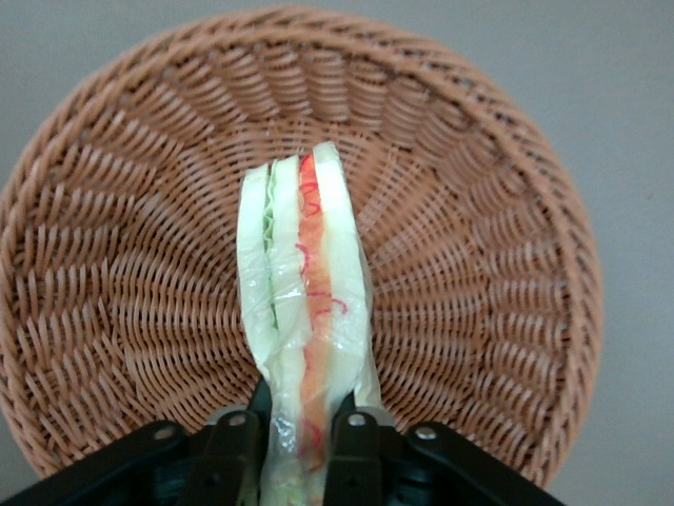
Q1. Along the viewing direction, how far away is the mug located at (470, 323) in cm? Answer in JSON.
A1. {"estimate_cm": null}

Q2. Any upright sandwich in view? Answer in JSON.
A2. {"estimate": true}

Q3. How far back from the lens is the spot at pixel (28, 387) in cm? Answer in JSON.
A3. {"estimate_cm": 20.5}

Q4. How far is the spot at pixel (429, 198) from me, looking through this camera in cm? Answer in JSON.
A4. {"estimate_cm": 22.5}

